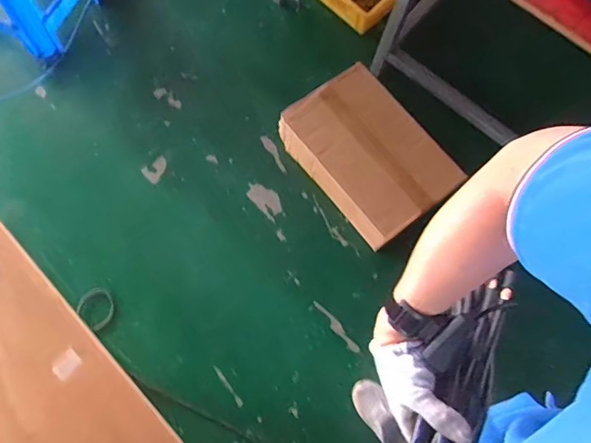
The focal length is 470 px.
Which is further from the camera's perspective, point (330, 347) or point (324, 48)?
point (324, 48)

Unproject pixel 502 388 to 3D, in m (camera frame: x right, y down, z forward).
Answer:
(0.388, 0.314, 0.916)

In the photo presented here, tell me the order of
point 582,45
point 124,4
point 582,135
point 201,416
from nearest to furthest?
point 582,135 → point 582,45 → point 201,416 → point 124,4

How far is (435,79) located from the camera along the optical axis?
1.553m

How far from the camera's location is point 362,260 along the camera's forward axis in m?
1.560

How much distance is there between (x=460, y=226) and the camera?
0.462 metres

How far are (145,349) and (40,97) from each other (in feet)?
3.261

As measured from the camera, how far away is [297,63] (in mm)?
1854

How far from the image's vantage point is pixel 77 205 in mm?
1548

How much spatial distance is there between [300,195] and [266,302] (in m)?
0.378

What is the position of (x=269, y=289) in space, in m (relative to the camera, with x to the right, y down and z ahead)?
(-0.085, 0.219, 1.519)

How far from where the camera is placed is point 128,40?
177.0 centimetres

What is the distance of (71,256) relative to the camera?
5.076 ft

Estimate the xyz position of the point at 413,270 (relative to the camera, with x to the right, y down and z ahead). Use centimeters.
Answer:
(12.9, 5.4, 52.7)

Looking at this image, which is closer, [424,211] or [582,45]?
[582,45]

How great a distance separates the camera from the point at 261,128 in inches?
64.78

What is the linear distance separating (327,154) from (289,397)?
77.3 cm

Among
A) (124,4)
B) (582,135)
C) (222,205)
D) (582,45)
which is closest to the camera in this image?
(582,135)

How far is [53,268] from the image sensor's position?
154.3cm

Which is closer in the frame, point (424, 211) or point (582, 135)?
point (582, 135)

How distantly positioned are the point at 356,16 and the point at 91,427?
1.566 metres

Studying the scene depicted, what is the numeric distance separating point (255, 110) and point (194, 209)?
414 millimetres

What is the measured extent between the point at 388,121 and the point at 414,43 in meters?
0.263
